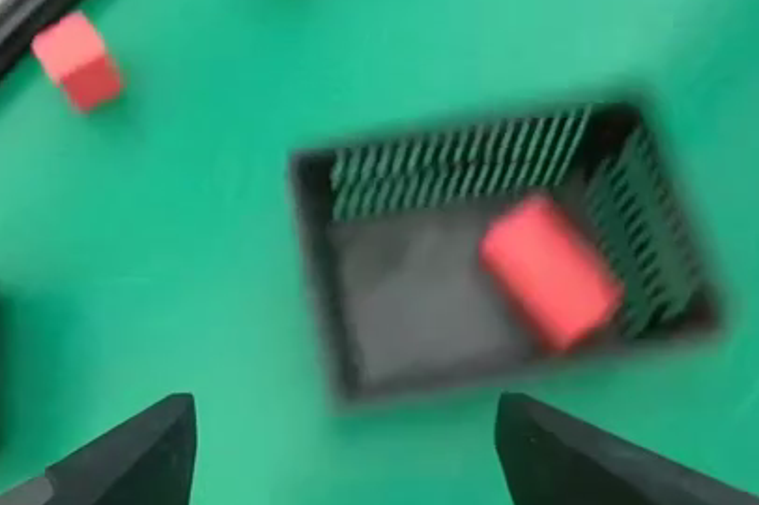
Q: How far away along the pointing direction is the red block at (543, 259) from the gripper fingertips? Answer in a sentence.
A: Projected onto the approach axis, the distance from the fingertips to the red block at (543, 259) comes to 172 mm.
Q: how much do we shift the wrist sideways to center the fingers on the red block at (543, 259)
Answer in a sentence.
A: The side offset from the fingertips to the red block at (543, 259) works out to 99 mm to the right.
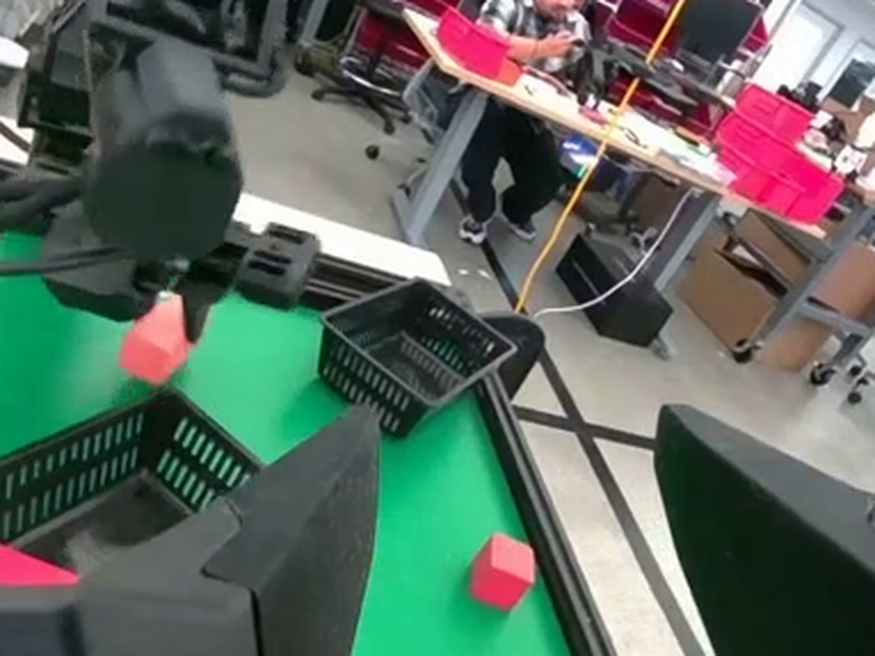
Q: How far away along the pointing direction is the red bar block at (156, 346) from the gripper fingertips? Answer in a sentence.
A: Projected onto the approach axis, the distance from the fingertips to the red bar block at (156, 346) comes to 327 mm.
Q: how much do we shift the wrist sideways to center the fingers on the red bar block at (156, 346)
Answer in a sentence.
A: The side offset from the fingertips to the red bar block at (156, 346) works out to 194 mm to the left.
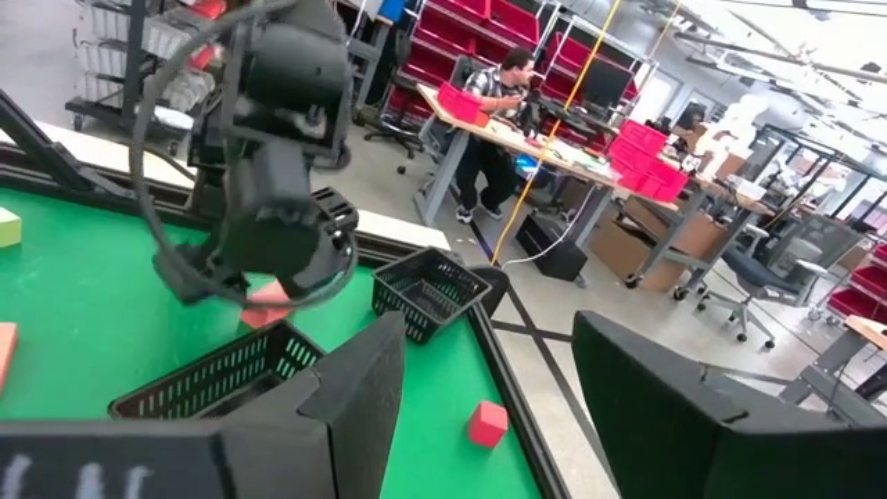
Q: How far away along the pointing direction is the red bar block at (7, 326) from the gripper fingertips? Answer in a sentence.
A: Projected onto the approach axis, the distance from the fingertips to the red bar block at (7, 326) comes to 200 mm.
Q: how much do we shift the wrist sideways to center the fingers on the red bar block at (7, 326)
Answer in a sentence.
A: The side offset from the fingertips to the red bar block at (7, 326) works out to 345 mm to the left.
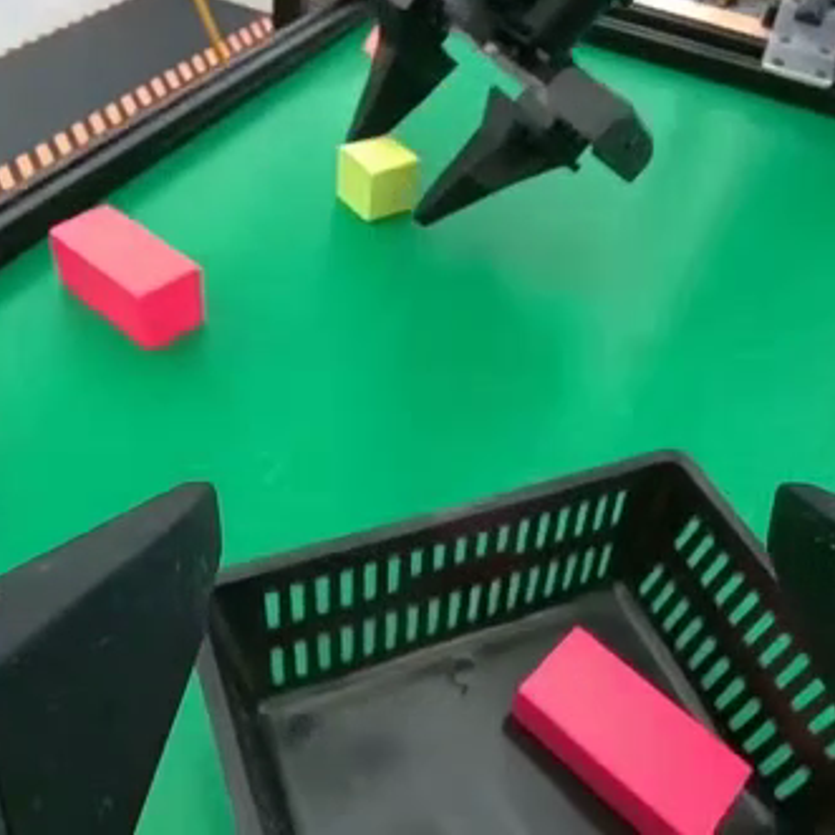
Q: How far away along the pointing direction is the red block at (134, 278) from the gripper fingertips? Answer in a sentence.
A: Projected onto the approach axis, the distance from the fingertips to the red block at (134, 278) comes to 224 mm.
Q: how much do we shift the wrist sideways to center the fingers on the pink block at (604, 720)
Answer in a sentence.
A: The side offset from the fingertips to the pink block at (604, 720) works out to 42 mm to the right.
